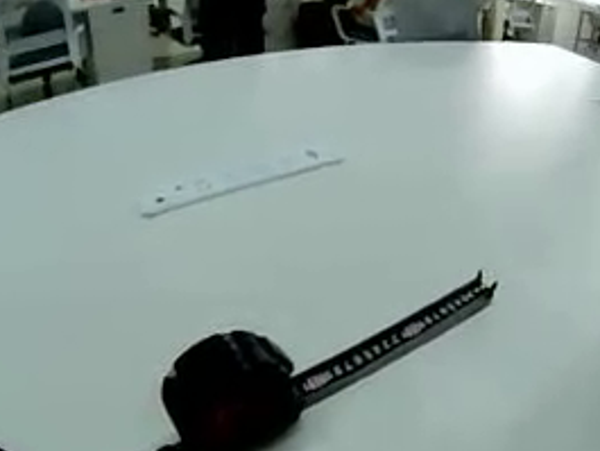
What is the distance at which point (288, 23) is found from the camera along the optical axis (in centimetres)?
376.3

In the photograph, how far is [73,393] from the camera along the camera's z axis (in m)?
0.342

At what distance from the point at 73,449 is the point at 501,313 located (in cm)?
39.1

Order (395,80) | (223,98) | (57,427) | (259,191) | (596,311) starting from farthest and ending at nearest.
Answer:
1. (395,80)
2. (223,98)
3. (259,191)
4. (596,311)
5. (57,427)

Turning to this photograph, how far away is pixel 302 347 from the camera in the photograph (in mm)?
392

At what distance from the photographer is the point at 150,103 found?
88.0cm

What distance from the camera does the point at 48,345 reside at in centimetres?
38.1

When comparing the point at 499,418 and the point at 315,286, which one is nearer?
the point at 499,418

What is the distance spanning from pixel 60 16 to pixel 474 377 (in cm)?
297.7

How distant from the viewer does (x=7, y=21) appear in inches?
91.35

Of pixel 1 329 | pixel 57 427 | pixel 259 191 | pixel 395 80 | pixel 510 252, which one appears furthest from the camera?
pixel 395 80

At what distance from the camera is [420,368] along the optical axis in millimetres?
374

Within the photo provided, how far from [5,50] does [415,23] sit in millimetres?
2317

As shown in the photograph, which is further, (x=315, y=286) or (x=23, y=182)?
(x=23, y=182)

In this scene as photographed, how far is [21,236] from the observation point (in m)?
0.515

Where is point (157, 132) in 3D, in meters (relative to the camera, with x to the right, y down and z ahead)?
(-0.233, -0.153, 0.757)

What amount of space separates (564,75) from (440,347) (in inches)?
49.71

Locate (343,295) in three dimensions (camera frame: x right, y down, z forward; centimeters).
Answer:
(4.0, 6.5, 44.7)

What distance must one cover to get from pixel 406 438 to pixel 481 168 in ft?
1.565

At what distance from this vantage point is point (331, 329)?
16.12 inches

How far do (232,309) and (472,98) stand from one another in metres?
0.772

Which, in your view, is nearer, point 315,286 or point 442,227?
point 315,286

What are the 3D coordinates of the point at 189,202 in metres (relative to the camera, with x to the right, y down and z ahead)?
(-0.135, -0.028, 0.579)
